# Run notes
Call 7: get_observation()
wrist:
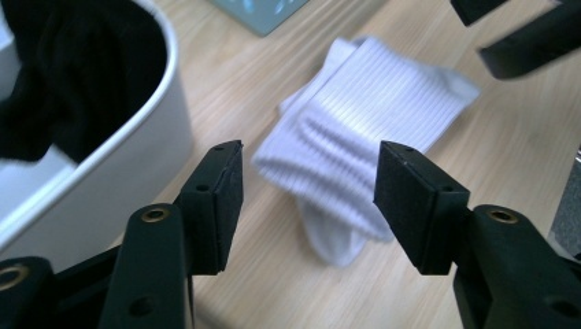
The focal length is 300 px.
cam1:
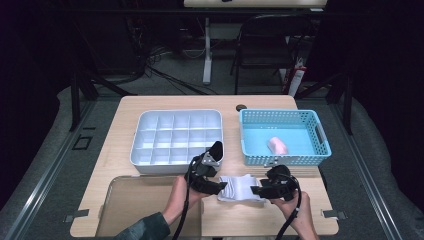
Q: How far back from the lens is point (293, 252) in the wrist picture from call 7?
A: Approx. 6.5 in.
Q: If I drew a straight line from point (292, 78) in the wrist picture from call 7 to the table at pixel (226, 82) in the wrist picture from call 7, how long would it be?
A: Approx. 1.8 in.
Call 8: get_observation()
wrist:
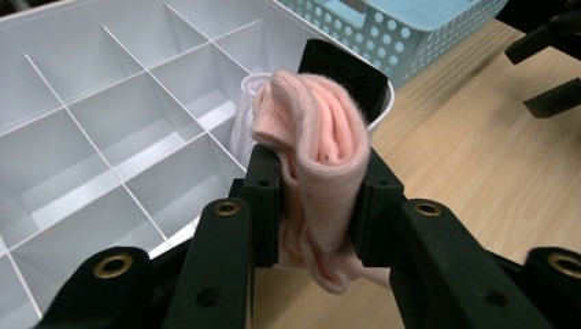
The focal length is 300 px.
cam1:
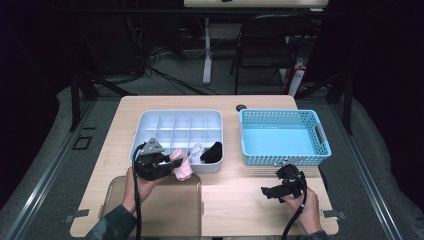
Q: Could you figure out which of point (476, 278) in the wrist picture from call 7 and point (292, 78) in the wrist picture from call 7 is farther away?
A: Point (292, 78) in the wrist picture from call 7.
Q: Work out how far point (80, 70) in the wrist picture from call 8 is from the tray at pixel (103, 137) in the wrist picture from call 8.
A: Approx. 3.0 in.
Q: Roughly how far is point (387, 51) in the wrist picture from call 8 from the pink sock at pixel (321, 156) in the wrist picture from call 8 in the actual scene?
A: Approx. 10.0 in.
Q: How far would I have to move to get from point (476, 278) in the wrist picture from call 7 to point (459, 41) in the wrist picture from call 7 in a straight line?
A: Approx. 9.3 in.
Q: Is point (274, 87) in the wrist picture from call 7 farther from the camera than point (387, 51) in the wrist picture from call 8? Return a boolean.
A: False
